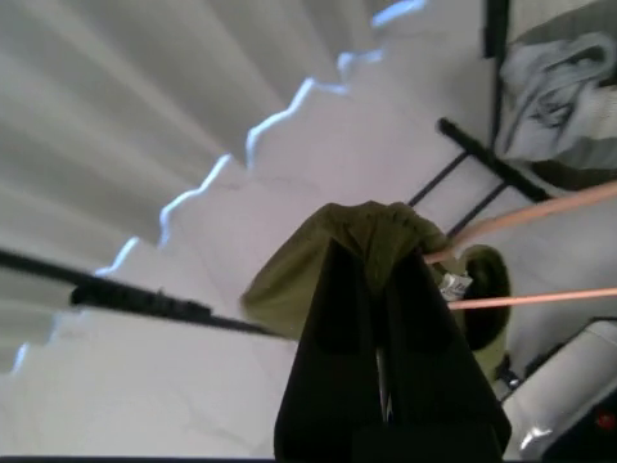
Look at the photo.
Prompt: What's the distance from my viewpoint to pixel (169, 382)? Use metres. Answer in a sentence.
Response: It's 1.31 metres away.

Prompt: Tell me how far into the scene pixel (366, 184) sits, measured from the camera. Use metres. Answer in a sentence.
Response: I'd estimate 1.28 metres.

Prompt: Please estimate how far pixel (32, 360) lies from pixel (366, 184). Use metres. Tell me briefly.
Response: Estimated: 1.36 metres.

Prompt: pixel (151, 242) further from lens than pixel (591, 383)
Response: yes

